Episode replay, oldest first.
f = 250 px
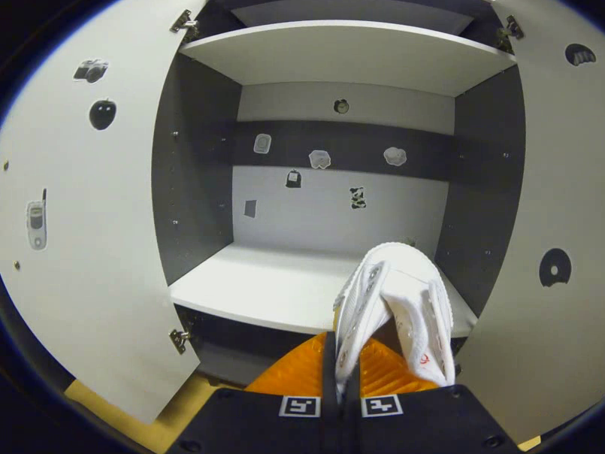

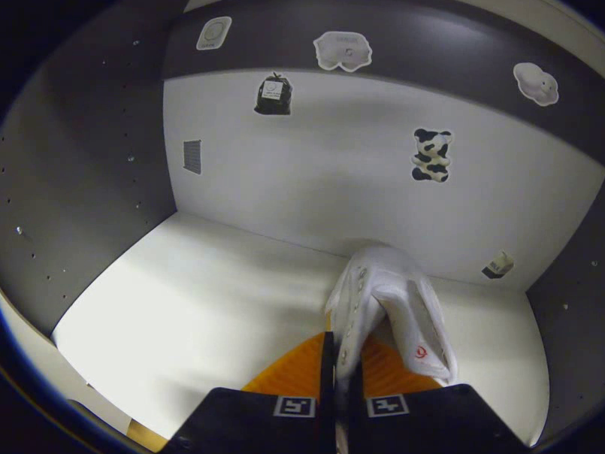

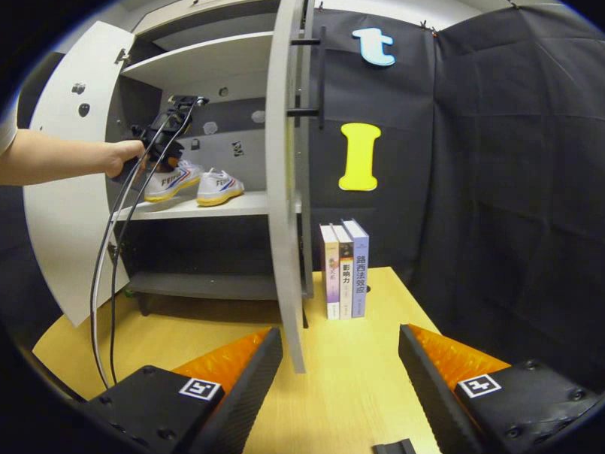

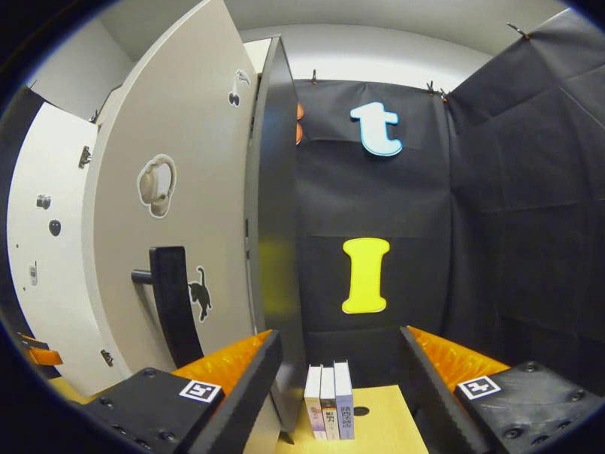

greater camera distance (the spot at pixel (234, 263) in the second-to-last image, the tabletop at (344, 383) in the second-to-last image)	spot at pixel (234, 263) in the second-to-last image
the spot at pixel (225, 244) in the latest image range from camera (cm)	28.1
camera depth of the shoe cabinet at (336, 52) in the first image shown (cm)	27.9
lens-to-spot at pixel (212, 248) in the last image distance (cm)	25.0
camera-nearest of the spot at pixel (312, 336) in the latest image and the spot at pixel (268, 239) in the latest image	spot at pixel (268, 239) in the latest image
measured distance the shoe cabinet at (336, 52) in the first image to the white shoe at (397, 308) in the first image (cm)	39.4
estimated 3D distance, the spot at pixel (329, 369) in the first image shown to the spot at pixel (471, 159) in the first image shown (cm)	42.7
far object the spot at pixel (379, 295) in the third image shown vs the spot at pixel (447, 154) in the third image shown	spot at pixel (447, 154) in the third image shown
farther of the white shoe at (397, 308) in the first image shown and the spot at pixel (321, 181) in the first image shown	spot at pixel (321, 181) in the first image shown
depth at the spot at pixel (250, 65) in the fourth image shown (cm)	31.7
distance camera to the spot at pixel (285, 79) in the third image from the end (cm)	16.7
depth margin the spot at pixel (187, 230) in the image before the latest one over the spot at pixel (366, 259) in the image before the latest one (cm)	22.9
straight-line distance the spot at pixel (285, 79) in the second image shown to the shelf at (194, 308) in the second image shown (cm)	24.0
